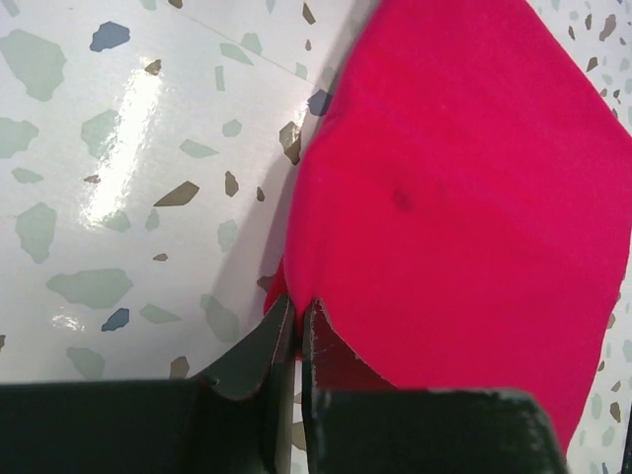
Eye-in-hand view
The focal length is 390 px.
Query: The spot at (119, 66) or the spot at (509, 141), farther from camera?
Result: spot at (509, 141)
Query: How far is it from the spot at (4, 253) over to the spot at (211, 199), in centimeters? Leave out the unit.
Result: 7.4
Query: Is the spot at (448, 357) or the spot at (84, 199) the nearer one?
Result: spot at (84, 199)
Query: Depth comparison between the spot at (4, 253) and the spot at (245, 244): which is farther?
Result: spot at (245, 244)
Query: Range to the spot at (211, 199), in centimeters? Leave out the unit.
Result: 16.3
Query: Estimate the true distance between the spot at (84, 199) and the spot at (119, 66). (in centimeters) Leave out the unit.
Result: 5.3
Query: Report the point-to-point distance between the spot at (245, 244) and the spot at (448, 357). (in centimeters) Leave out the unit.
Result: 11.7
